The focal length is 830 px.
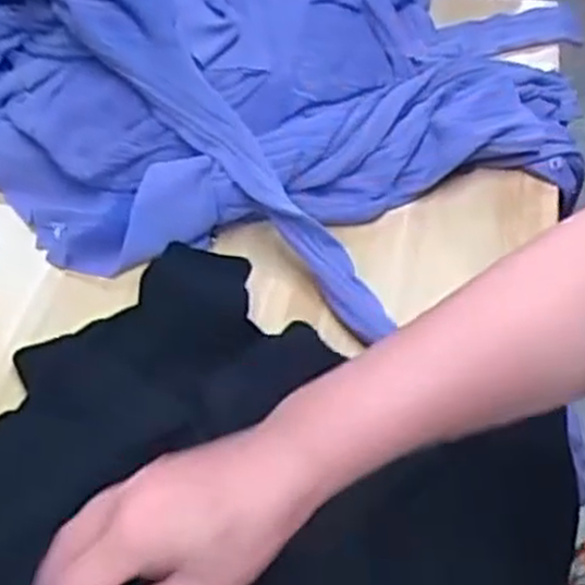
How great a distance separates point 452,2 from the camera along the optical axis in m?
1.04

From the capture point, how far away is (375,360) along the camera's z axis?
0.36 metres

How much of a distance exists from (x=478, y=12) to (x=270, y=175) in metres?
0.45

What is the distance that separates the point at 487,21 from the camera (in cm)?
99.7

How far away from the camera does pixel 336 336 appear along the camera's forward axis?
2.296 ft

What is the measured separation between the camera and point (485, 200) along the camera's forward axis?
819mm

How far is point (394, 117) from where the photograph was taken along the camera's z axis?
808mm

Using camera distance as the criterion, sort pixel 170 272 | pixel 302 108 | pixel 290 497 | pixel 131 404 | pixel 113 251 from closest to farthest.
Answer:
pixel 290 497, pixel 131 404, pixel 170 272, pixel 113 251, pixel 302 108

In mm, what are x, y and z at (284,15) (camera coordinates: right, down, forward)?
(-8, -279, 834)

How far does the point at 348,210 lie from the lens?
79.3cm

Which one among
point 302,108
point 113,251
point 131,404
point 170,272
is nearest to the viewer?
point 131,404

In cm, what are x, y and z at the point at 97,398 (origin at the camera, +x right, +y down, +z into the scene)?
(-13.3, 7.2, 57.2)

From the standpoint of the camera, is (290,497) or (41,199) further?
(41,199)

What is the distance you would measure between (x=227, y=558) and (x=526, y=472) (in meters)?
0.29

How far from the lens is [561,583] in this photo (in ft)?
1.86

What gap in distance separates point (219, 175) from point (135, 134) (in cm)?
10.4

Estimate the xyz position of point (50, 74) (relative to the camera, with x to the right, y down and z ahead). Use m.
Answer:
(-0.245, -0.221, 0.839)

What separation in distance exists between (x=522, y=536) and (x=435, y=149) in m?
0.38

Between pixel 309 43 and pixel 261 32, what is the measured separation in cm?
5.2

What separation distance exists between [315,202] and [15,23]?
413 millimetres

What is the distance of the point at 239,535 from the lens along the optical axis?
1.151 ft

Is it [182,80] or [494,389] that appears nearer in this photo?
[494,389]

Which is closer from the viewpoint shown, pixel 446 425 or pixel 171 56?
pixel 446 425
